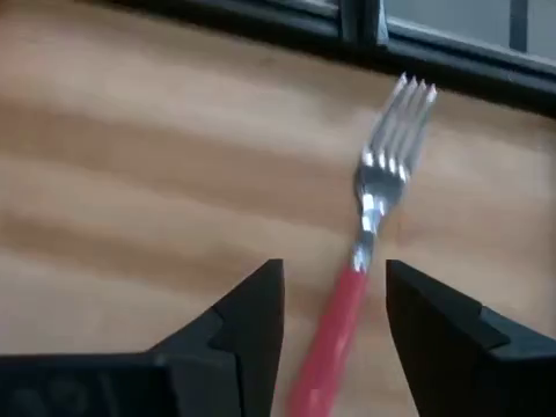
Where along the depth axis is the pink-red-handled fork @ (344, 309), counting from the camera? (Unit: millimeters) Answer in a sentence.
Seen from the camera, the pink-red-handled fork @ (344, 309) lies at a depth of 169 mm.

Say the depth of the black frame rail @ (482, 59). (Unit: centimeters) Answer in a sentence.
The range from the camera to the black frame rail @ (482, 59) is 20.2 cm.

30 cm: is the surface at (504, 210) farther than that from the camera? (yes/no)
No

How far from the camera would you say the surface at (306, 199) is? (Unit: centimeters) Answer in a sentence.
Measured from the camera, the surface at (306, 199) is 18.9 cm away.

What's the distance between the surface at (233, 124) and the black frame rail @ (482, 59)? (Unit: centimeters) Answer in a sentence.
The straight-line distance between the surface at (233, 124) and the black frame rail @ (482, 59) is 14.3 cm.

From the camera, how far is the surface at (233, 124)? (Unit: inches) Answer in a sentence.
Measured from the camera, the surface at (233, 124) is 7.9 in away.

